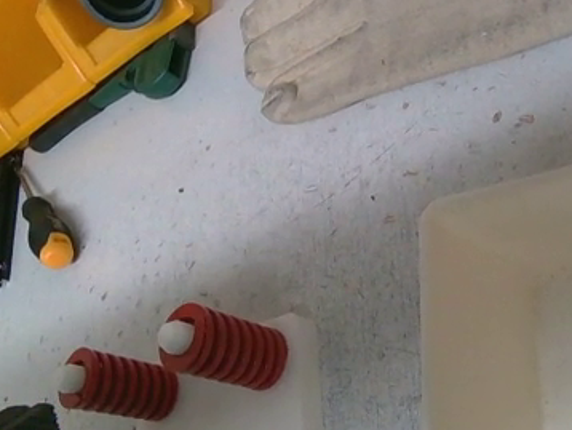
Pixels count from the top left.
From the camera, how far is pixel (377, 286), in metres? About 0.287 m from the camera.
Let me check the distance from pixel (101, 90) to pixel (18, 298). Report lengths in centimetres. Roughly 18.6 cm in a straight line.
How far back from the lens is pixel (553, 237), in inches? About 8.1 in.
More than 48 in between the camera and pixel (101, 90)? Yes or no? no
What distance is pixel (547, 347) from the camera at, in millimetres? Close to 223 mm.
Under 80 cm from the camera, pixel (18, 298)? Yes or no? yes
